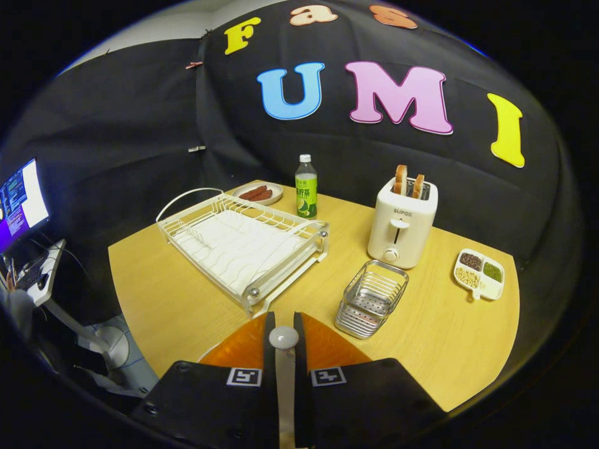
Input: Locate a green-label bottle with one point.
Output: (306, 187)
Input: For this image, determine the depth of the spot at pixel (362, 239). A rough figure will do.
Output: About 507 mm
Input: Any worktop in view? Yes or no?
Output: Yes
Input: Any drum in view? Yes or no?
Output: No
